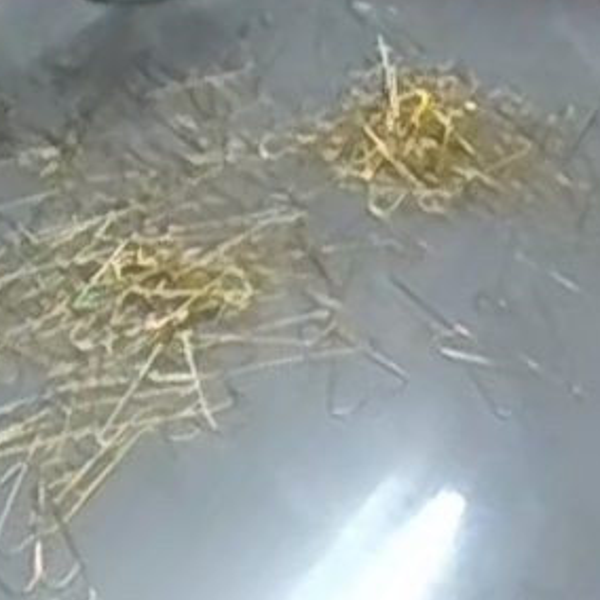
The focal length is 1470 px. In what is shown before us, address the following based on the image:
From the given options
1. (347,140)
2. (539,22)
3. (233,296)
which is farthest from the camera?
(539,22)

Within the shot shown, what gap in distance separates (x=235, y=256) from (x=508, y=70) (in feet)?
0.824

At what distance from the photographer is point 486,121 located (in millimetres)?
719

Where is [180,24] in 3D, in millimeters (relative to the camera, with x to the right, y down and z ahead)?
(-72, -166, 872)

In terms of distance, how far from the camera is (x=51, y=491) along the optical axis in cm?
53.6

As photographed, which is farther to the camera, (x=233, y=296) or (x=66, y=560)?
(x=233, y=296)

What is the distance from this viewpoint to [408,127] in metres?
0.710

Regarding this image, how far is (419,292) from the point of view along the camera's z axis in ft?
2.028

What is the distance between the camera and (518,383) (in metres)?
0.563

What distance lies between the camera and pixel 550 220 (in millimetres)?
662

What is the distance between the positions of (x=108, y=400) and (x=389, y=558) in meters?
0.141

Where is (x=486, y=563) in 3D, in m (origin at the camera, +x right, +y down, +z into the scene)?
(0.060, 0.085, 0.486)

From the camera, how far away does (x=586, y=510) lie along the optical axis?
0.500 m

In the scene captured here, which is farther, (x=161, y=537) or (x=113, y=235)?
(x=113, y=235)

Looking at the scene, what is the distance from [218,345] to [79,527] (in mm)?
108

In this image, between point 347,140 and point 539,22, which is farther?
point 539,22

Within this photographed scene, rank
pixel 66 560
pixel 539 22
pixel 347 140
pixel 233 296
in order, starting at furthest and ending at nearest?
pixel 539 22, pixel 347 140, pixel 233 296, pixel 66 560

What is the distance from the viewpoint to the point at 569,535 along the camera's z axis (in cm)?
49.1

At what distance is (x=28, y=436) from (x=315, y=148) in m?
0.231

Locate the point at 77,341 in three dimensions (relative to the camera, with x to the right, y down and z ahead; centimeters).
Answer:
(-9.2, 1.7, 60.8)

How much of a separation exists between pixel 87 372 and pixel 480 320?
160 millimetres

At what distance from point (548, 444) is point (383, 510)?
0.210ft

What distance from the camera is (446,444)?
20.95 inches
